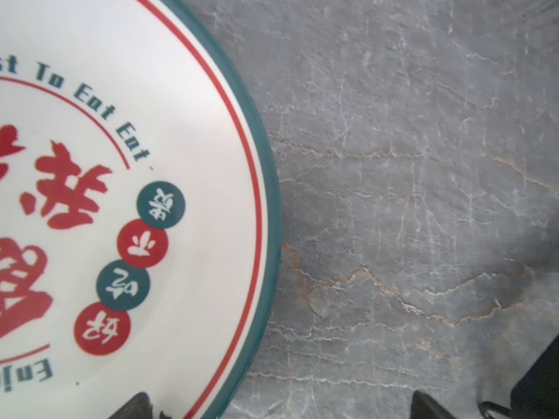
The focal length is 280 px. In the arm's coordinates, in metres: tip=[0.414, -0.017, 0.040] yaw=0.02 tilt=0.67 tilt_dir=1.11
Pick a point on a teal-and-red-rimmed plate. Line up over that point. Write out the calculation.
Teal-and-red-rimmed plate: at (61, 209)
Going straight down, the gripper lands at: (258, 371)
Gap right in the image ~ -0.078 m
Gap up in the image ~ 0.065 m
Image right, in the arm's axes = (cos(yaw), sin(yaw)) = (cos(0.02), sin(0.02)) = (1.000, 0.020)
Image up, in the arm's axes = (-sin(yaw), cos(yaw)) = (-0.020, 1.000)
Move = gap right * image right + gap up * image up = -0.078 * (1.000, 0.020) + 0.065 * (-0.020, 1.000) = (-0.079, 0.063) m
Goal = tip + move = (0.414, -0.017) + (-0.079, 0.063) = (0.335, 0.046) m
Length of the move = sqrt((-0.079)**2 + 0.063**2) = 0.101 m
Lined up before moving (within 0.02 m)? 0.101 >= 0.02, so no
